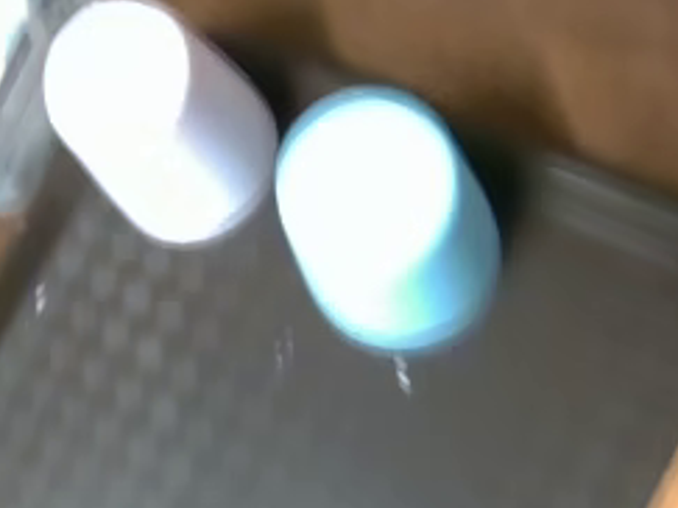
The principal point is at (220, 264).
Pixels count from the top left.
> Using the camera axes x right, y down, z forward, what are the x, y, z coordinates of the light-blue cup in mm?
(50, -15, 275)
